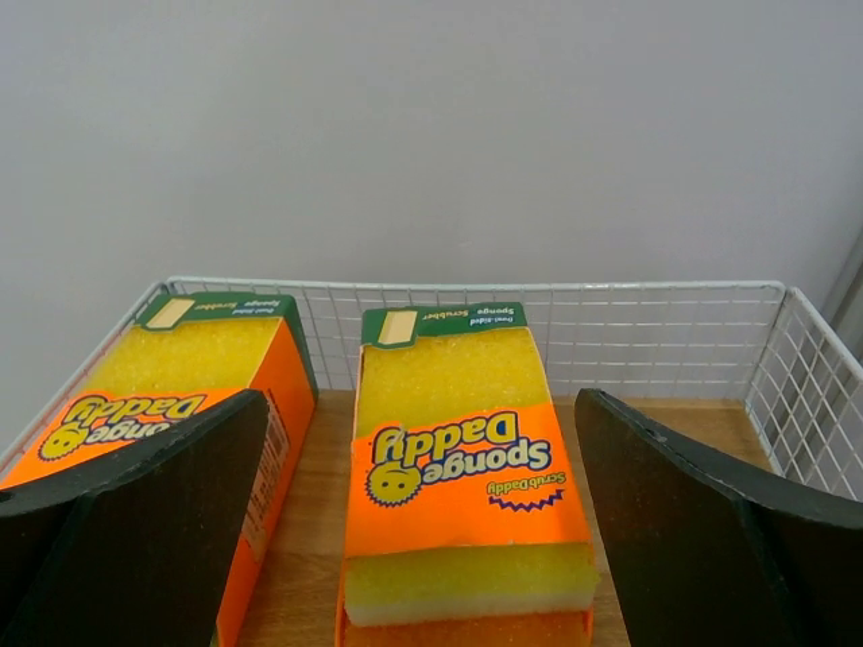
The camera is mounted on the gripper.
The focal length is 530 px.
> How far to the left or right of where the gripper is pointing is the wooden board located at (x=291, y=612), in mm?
left 50 mm
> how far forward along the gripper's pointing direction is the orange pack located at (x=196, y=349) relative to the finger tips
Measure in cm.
5.5 cm
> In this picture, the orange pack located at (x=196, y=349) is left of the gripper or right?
left
